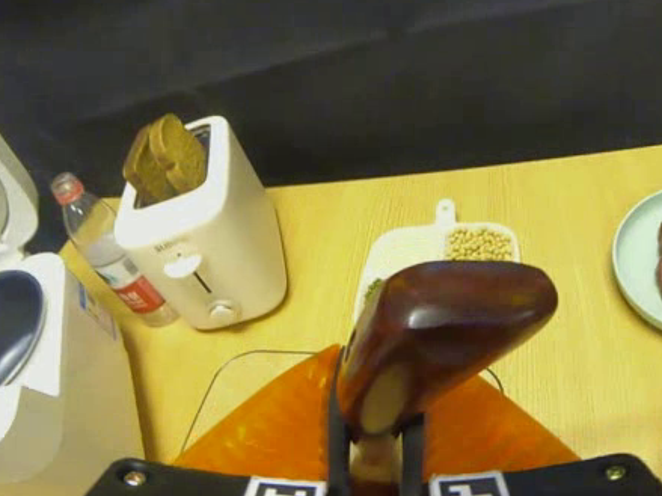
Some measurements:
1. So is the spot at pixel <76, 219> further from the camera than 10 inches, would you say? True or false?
True.
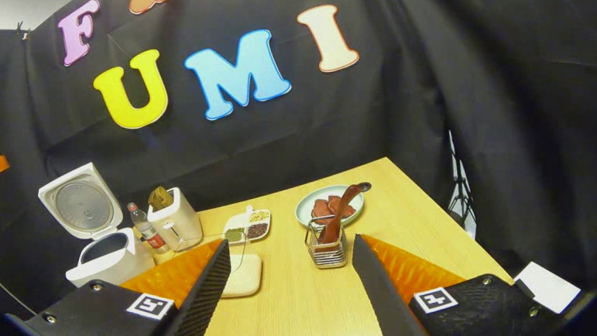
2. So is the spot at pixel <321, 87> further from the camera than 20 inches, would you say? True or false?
True.
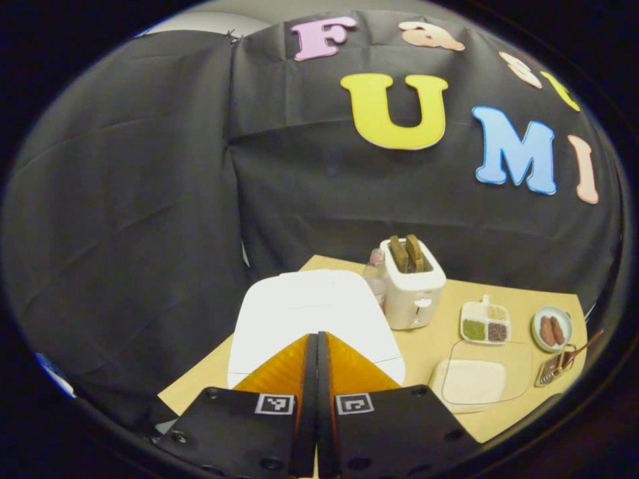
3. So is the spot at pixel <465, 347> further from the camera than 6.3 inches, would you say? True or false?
True.
